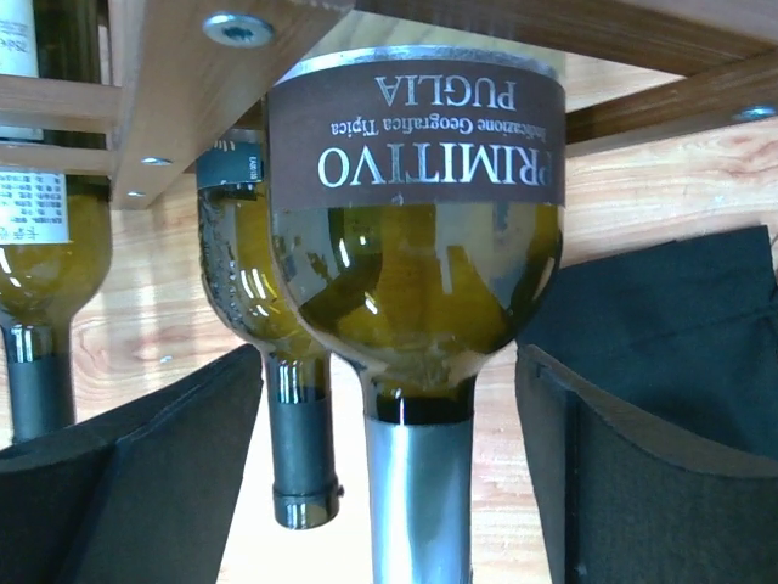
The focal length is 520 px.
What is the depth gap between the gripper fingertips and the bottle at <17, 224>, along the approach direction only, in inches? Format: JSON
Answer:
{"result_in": 3.6}
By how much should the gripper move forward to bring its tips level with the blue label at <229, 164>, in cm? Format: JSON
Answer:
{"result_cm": 7.6}
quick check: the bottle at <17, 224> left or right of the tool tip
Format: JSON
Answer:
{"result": "left"}
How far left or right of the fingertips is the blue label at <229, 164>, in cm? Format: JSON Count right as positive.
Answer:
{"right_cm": -6.0}
